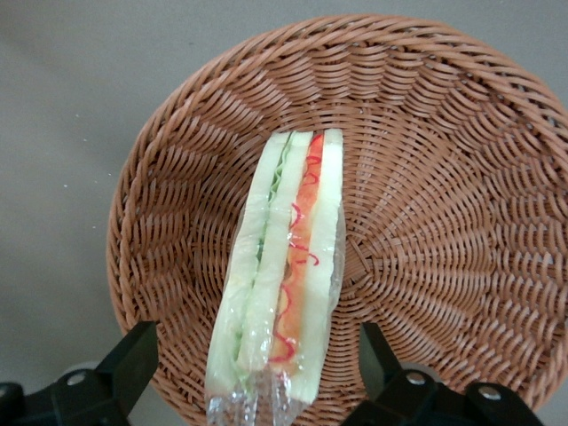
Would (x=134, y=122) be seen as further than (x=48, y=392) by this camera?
Yes

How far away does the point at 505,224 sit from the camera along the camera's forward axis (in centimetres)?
23.1

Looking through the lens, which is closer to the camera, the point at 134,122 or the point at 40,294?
the point at 134,122

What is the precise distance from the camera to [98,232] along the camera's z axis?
26.4 cm

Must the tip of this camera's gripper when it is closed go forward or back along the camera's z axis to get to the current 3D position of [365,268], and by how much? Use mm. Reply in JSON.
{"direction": "forward", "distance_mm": 79}

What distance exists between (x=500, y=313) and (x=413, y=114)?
0.494 ft

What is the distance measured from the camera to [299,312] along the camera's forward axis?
150mm

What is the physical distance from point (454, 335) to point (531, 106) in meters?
0.162

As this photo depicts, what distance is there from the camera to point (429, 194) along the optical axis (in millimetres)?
230

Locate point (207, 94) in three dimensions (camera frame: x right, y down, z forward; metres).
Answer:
(-0.043, -0.066, 0.185)

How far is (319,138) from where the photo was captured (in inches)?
7.99

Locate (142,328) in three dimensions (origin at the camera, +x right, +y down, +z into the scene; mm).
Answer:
(-58, 45, 138)

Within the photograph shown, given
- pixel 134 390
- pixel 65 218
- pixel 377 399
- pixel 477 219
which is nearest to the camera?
pixel 377 399

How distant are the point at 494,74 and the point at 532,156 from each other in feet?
0.178

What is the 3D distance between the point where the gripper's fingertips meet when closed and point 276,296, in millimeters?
22

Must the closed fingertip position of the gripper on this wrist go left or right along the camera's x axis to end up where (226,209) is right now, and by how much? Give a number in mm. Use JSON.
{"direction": "left", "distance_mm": 30}

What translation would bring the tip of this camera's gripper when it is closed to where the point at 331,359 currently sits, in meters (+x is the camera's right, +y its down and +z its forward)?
(0.046, 0.056, 0.097)

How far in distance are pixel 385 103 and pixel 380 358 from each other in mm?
163

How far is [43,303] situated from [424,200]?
30.6 cm

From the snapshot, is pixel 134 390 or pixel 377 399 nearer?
pixel 377 399

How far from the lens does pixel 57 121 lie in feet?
0.810

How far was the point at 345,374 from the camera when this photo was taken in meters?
0.264

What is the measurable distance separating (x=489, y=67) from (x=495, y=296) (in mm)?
158

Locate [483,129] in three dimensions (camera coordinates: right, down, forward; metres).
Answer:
(0.116, -0.052, 0.202)

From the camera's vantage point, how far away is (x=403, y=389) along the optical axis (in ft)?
0.326

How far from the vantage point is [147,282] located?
0.745 ft

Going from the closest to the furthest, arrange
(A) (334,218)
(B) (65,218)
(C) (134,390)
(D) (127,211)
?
(C) (134,390) < (A) (334,218) < (D) (127,211) < (B) (65,218)
